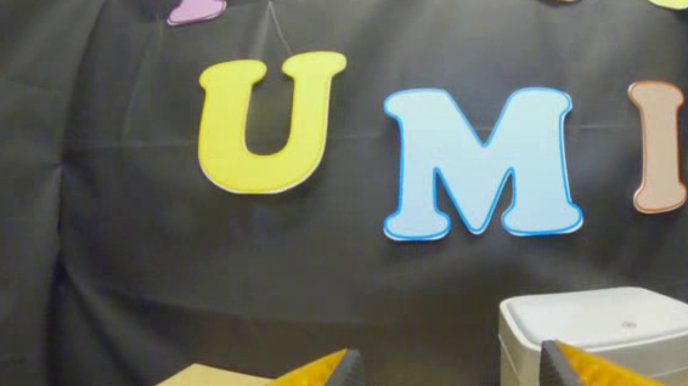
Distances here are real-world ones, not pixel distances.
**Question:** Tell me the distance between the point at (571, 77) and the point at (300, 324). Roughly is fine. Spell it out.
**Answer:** Eighty-five centimetres.

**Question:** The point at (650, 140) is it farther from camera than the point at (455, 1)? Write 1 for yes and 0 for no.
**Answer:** 0

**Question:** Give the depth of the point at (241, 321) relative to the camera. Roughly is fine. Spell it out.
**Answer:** Eighty-three centimetres.

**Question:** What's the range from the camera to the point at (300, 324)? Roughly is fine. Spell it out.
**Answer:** Seventy-nine centimetres.

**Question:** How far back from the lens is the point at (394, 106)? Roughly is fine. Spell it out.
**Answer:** Seventy-eight centimetres.

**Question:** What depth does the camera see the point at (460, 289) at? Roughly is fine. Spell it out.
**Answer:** Seventy-two centimetres.

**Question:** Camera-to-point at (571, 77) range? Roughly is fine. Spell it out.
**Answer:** Seventy centimetres.

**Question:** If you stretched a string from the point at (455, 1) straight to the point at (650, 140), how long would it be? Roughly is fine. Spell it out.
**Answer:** Fifty-eight centimetres.

